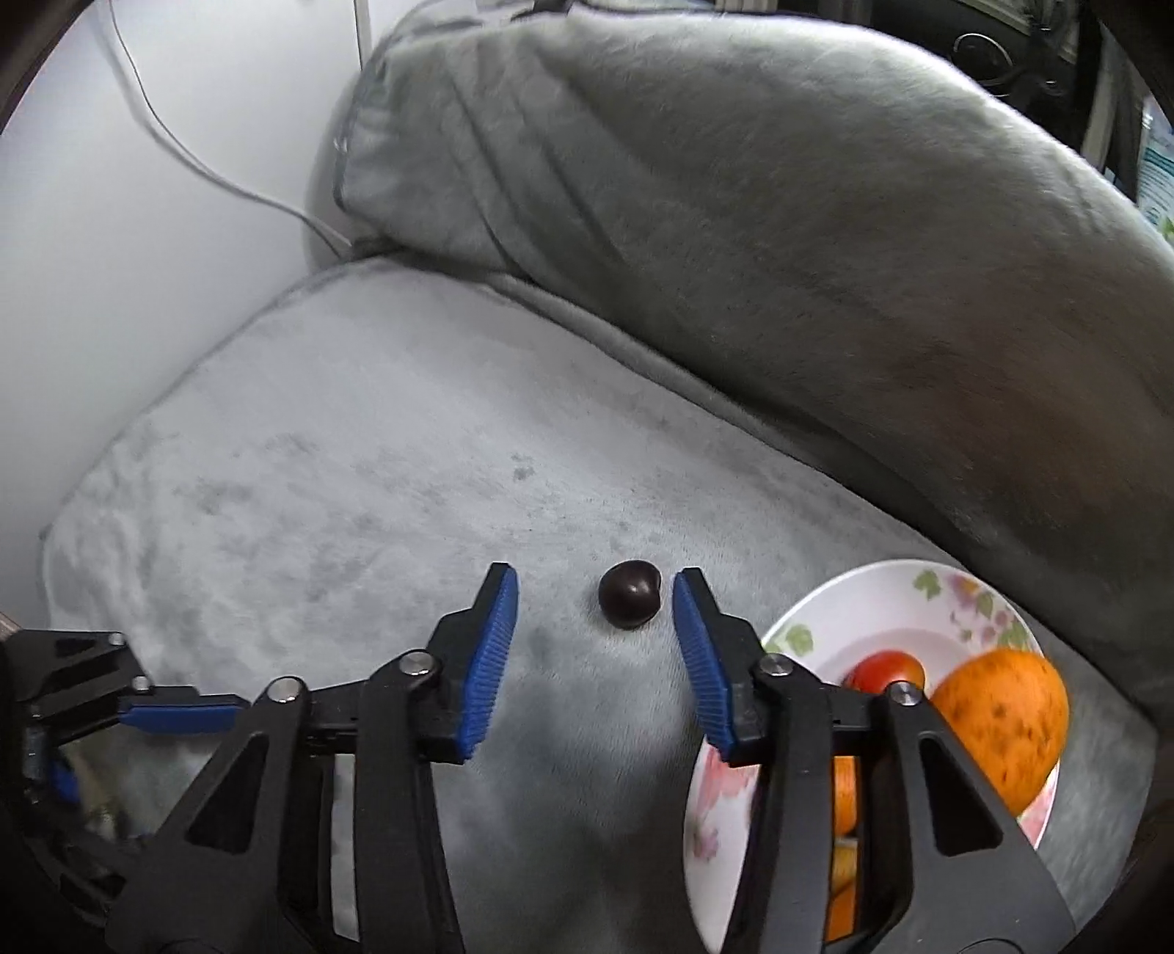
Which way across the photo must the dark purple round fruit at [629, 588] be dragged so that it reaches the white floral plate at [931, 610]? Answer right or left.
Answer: Right
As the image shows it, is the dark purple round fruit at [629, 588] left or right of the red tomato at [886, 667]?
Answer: Left
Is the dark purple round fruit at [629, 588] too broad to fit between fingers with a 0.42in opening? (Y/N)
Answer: Y
